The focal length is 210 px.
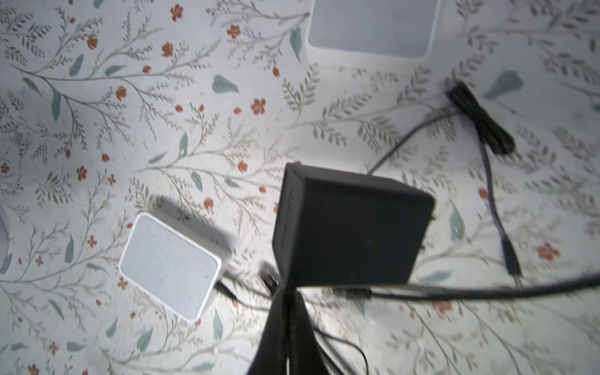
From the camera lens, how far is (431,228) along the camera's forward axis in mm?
188

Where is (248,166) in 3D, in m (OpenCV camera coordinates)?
(-0.042, -0.016, 0.221)

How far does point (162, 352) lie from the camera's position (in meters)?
0.238

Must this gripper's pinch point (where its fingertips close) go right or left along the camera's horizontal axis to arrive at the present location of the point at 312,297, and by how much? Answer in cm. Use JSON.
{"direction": "right", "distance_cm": 2.4}

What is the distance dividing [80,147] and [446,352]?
44.2cm

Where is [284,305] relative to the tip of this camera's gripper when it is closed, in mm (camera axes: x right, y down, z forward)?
(-1, -6, -12)

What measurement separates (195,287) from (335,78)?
0.236 m

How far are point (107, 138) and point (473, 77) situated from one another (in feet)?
1.268

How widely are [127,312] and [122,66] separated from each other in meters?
0.273

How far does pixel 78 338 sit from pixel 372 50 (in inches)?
17.44

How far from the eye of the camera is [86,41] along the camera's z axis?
0.259 m

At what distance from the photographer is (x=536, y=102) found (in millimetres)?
175

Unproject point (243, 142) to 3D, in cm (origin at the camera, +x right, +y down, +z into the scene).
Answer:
(-4.8, -4.0, 22.2)

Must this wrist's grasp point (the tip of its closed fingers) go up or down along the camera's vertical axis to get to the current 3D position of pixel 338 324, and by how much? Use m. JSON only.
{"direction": "down", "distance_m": 0.078}

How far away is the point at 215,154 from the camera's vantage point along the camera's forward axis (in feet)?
0.747

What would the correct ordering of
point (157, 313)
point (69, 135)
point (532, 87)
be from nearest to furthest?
1. point (532, 87)
2. point (157, 313)
3. point (69, 135)

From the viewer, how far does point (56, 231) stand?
266 mm

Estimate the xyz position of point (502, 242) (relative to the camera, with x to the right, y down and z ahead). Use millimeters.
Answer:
(180, 48, 178)

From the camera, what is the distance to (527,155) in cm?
17.5

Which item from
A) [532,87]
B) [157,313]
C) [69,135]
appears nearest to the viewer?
[532,87]

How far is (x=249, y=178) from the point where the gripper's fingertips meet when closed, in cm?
14.3

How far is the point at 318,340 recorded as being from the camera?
20.6 cm

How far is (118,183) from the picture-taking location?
25.0cm

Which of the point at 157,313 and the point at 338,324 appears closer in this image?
the point at 338,324

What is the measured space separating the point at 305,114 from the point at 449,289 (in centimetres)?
19.8

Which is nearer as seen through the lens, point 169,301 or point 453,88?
point 453,88
